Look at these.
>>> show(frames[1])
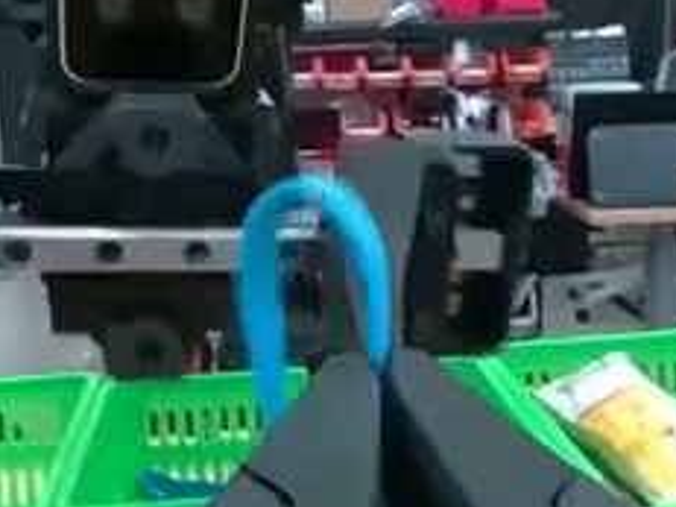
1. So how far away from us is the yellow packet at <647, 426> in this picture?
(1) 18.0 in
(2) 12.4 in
(2) 12.4 in
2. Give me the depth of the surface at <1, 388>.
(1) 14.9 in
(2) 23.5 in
(1) 14.9 in
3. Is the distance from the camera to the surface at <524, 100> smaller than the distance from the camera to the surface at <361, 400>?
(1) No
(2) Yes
(1) No
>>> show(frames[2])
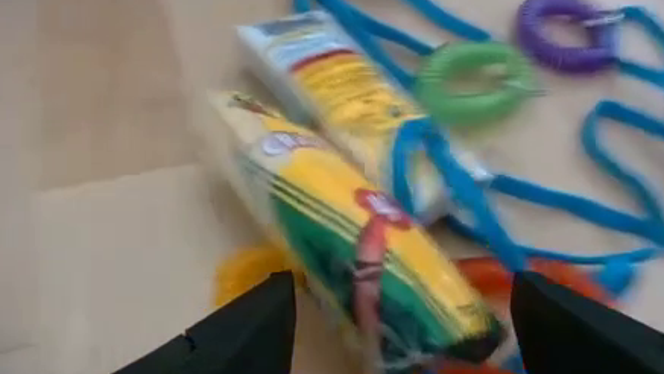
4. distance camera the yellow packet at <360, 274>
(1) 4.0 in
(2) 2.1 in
(1) 4.0 in
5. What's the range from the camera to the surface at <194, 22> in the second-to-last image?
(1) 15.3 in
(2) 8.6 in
(2) 8.6 in
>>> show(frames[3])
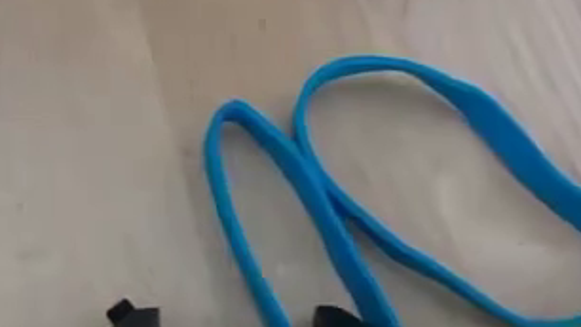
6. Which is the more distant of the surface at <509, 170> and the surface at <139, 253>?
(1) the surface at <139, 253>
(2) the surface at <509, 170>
(2) the surface at <509, 170>
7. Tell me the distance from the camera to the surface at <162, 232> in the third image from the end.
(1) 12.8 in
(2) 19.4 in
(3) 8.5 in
(3) 8.5 in
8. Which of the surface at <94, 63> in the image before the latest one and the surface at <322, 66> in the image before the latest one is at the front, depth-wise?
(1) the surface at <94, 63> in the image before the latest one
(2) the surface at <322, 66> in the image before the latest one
(2) the surface at <322, 66> in the image before the latest one
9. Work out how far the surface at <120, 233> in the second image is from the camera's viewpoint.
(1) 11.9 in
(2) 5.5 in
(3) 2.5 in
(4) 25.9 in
(2) 5.5 in
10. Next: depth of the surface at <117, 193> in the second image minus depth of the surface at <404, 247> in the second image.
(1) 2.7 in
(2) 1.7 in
(2) 1.7 in
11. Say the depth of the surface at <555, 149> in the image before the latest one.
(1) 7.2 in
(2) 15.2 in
(1) 7.2 in
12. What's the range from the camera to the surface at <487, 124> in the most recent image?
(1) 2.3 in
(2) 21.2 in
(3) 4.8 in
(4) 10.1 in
(3) 4.8 in
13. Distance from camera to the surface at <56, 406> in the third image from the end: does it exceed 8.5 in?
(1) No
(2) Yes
(2) Yes
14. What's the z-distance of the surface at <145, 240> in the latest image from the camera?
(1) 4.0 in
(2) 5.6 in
(1) 4.0 in
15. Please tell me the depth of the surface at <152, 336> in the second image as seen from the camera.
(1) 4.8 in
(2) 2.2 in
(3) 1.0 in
(1) 4.8 in
